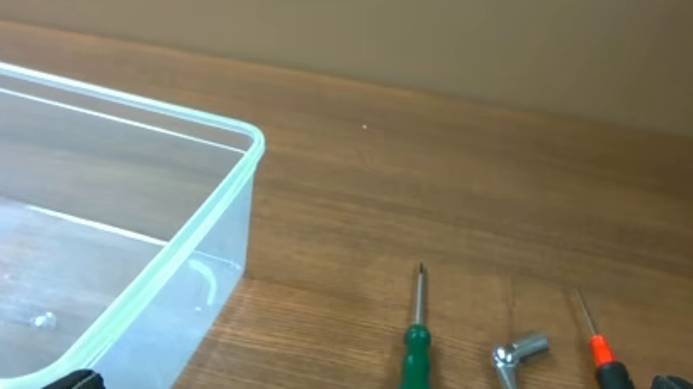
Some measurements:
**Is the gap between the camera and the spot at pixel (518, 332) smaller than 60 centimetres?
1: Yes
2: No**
1

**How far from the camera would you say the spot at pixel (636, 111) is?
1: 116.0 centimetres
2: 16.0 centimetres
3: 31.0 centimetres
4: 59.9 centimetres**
4

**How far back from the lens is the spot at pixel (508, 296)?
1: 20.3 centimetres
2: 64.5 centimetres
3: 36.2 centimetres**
3

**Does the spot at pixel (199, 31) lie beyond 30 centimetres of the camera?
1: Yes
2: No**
1

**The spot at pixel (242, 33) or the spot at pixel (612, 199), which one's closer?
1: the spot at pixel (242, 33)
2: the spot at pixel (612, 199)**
2

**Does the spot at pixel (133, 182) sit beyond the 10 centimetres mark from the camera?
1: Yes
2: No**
1

